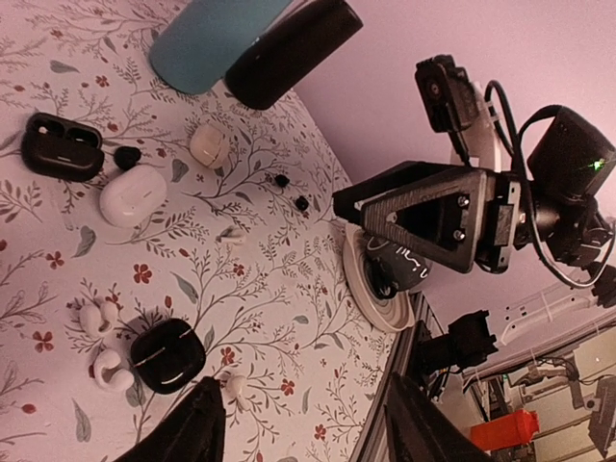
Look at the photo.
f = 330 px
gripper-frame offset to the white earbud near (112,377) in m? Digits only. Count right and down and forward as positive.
[-0.120, +0.069, +0.046]
